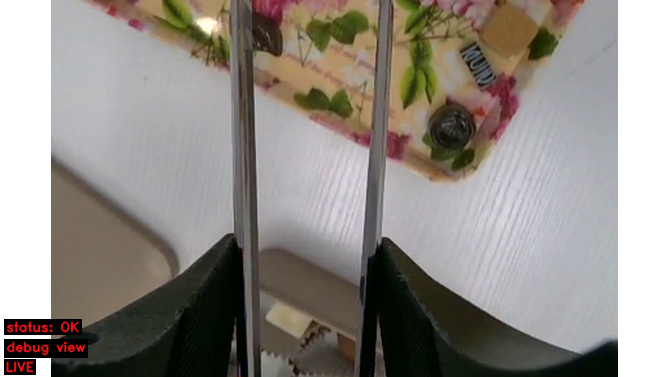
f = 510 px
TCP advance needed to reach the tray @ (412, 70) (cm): 16
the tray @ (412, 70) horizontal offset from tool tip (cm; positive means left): -6
